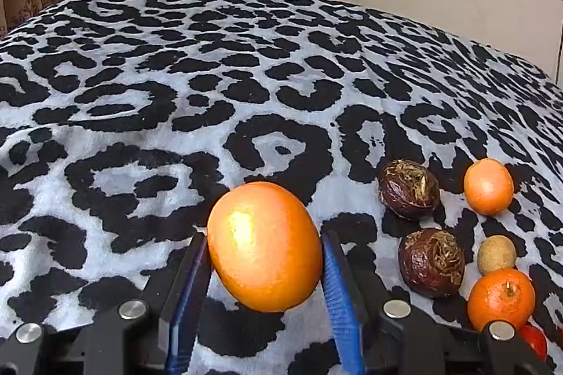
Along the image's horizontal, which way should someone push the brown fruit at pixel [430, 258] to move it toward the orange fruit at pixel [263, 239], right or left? left
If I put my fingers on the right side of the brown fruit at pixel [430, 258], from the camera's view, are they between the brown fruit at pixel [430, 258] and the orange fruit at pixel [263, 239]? no
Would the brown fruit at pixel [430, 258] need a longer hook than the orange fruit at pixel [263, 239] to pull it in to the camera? yes
